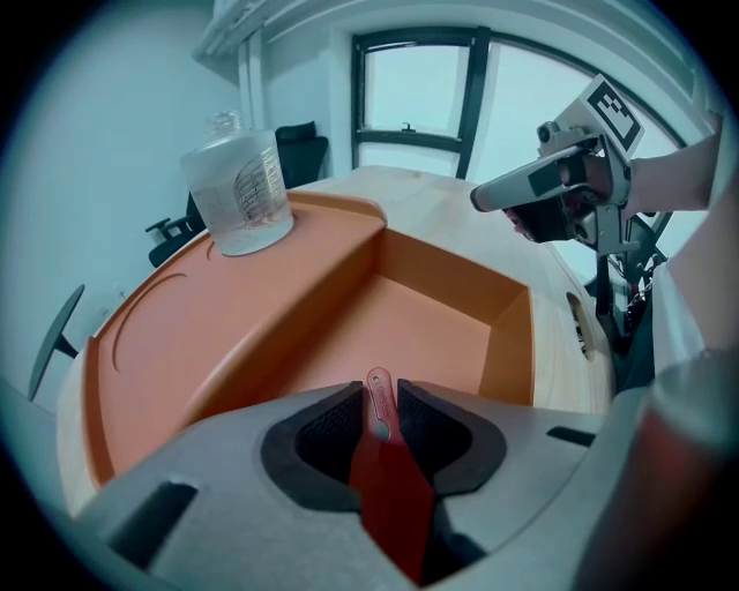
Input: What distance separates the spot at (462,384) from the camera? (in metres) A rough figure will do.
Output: Looks like 0.11 metres.
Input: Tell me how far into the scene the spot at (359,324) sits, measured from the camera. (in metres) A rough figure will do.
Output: That's 0.14 metres.
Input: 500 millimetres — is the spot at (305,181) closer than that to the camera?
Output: no
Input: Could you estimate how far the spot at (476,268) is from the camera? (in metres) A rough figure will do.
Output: That's 0.12 metres.
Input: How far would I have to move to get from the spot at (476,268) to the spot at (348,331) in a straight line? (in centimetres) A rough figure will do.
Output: They're about 11 centimetres apart.
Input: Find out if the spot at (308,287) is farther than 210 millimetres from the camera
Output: no
